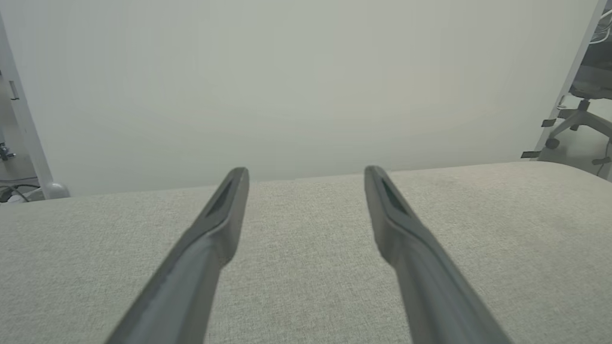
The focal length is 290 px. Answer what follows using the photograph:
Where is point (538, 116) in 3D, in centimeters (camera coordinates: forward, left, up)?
(69.1, -55.4, 13.3)

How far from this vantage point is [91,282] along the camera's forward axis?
23.5 centimetres

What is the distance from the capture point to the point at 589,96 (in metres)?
1.429

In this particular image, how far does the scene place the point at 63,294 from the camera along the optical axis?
0.224 m

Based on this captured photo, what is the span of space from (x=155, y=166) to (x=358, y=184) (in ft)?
1.152

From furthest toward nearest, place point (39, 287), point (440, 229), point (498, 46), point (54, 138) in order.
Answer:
point (498, 46)
point (54, 138)
point (440, 229)
point (39, 287)

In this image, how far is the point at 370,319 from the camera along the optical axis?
231 mm

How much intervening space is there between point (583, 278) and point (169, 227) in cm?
41.9

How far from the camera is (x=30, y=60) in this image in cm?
37.2

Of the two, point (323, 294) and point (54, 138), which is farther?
point (54, 138)

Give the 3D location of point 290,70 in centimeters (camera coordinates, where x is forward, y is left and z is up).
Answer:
(48.6, 2.7, 17.3)

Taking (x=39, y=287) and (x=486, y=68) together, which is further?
(x=486, y=68)

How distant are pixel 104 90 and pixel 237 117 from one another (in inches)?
8.04

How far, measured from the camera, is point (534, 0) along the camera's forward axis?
53.4 cm

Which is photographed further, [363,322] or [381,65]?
[381,65]

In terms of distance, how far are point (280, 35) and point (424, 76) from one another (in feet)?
0.984

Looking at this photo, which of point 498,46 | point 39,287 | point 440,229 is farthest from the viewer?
point 498,46

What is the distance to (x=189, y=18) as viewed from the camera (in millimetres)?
401

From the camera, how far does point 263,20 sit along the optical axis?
43.5 cm

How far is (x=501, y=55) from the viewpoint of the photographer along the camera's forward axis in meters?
0.584

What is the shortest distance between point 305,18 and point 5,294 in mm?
483

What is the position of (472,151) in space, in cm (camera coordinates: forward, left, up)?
(70.1, -39.6, 5.0)

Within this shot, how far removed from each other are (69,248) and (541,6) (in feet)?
2.745
